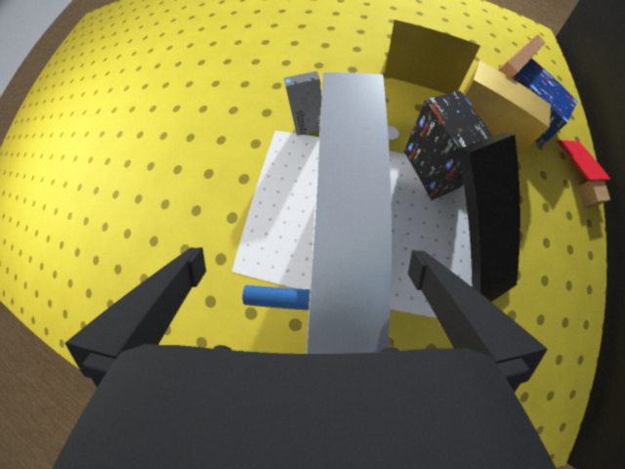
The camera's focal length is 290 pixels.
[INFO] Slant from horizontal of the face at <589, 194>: 90 deg
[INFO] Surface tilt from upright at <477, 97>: 0 deg
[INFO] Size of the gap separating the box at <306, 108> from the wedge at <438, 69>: 5.4 inches
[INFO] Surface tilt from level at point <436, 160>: 90 deg
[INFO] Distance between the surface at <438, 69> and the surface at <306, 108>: 8.4 inches
